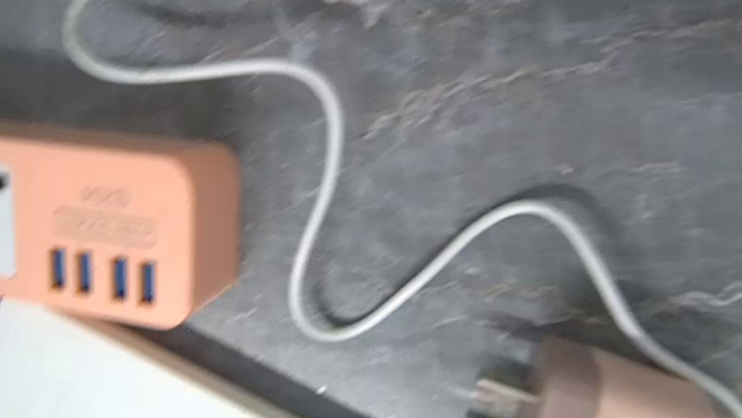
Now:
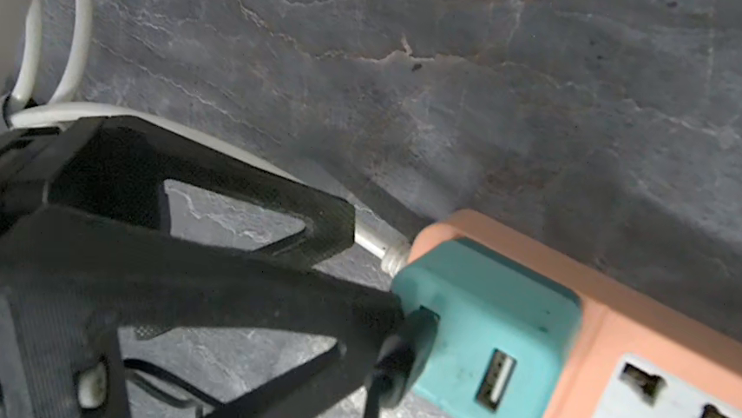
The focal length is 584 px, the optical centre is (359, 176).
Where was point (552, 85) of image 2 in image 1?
out of view
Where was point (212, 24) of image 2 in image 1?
out of view
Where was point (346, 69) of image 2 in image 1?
out of view
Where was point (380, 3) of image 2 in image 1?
out of view
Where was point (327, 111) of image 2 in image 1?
out of view
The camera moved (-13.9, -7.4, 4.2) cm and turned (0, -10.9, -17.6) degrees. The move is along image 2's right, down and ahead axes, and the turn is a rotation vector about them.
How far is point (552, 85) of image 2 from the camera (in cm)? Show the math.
Same point in image 1: out of view, so can't triangulate
Depth: about 18.8 cm
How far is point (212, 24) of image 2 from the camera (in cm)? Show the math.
Same point in image 1: out of view, so can't triangulate
Depth: about 24.9 cm
